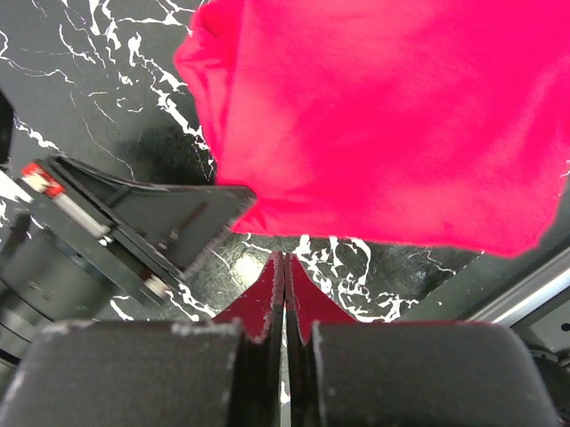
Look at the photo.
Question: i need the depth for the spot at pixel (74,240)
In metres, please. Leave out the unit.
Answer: 0.176

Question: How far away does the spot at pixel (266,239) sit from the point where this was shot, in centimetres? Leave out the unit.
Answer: 26.7

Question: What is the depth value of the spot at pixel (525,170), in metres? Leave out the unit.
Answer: 0.217

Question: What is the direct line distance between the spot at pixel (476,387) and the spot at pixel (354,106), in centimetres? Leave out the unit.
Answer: 21.5

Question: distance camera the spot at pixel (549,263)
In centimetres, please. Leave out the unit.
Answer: 24.8

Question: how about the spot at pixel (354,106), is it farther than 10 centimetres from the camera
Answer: Yes

